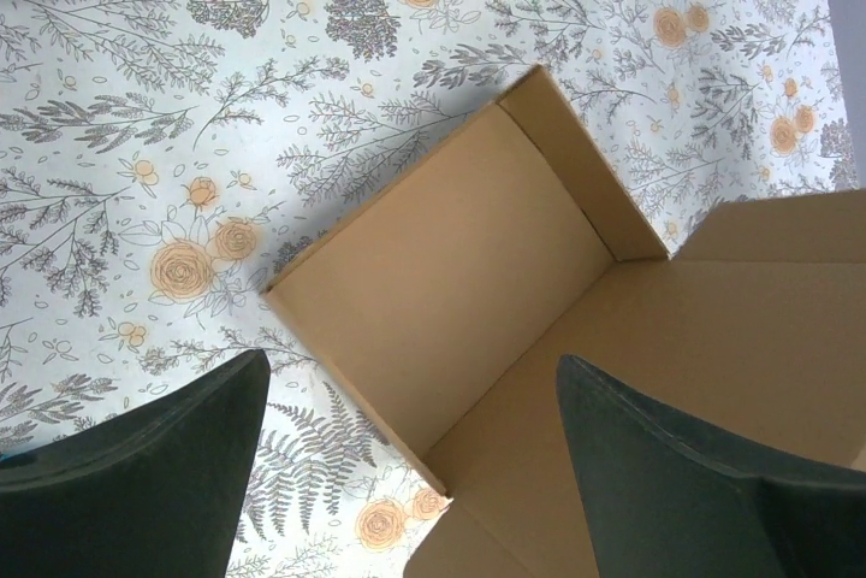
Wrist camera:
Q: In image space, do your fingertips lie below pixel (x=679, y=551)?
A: no
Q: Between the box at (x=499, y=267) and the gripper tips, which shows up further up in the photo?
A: the box at (x=499, y=267)
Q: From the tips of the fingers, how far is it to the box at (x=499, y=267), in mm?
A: about 287 mm
